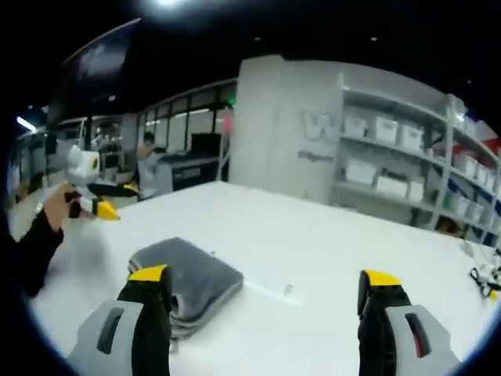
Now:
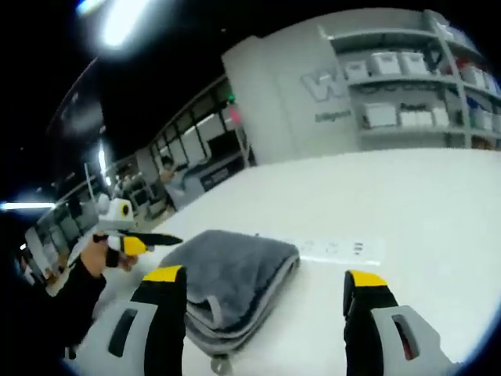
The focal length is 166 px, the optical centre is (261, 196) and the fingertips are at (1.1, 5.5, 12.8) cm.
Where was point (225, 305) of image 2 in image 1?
[187, 303]
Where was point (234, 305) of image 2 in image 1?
[193, 305]
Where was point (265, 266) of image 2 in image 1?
[218, 282]
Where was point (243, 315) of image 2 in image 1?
[197, 313]
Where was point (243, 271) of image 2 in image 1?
[202, 281]
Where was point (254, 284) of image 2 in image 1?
[209, 293]
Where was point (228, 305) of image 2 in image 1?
[189, 303]
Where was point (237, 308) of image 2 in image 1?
[195, 307]
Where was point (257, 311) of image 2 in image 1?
[206, 312]
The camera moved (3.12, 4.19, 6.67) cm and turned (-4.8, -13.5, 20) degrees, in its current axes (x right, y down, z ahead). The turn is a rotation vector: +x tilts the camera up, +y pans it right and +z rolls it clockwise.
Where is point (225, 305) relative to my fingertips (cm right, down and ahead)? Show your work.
Match in image 1: (187, 303)
Lens distortion: too large to triangulate
Depth by eye ≈ 13.6 cm
Right of the camera ≈ -3.7 cm
Down from the camera ≈ 10.8 cm
From the fingertips = (right, down, depth) − fingertips = (-3.7, 10.8, 13.6) − (1.1, 5.5, 12.8) = (-4.8, 5.3, 0.8) cm
Between the fingers? no
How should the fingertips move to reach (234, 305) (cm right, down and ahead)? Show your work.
Match in image 1: (193, 305)
Lens distortion: too large to triangulate
Depth by eye ≈ 13.7 cm
Right of the camera ≈ -2.7 cm
Down from the camera ≈ 10.9 cm
From the fingertips = (right, down, depth) − fingertips = (-2.7, 10.9, 13.7) − (1.1, 5.5, 12.8) = (-3.8, 5.4, 0.9) cm
Between the fingers? no
